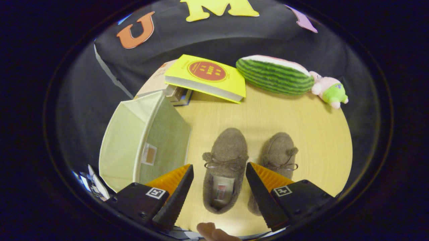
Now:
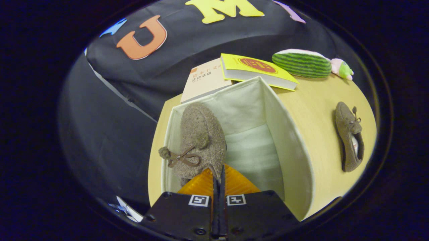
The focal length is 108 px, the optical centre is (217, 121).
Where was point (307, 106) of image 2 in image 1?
[239, 122]
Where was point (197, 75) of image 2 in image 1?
[161, 71]
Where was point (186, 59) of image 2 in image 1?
[163, 53]
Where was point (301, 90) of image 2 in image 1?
[247, 105]
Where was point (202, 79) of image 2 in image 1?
[158, 78]
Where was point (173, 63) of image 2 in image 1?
[154, 55]
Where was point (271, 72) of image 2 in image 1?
[214, 80]
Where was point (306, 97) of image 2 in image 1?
[247, 112]
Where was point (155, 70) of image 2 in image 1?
[139, 59]
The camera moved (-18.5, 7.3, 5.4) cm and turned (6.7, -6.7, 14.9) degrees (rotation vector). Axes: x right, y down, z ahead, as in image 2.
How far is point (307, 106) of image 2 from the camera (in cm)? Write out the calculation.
Match in image 1: (239, 122)
Lens distortion: too large to triangulate
Depth: about 25.3 cm
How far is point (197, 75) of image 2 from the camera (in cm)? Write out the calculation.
Match in image 1: (161, 71)
Lens distortion: too large to triangulate
Depth: about 37.5 cm
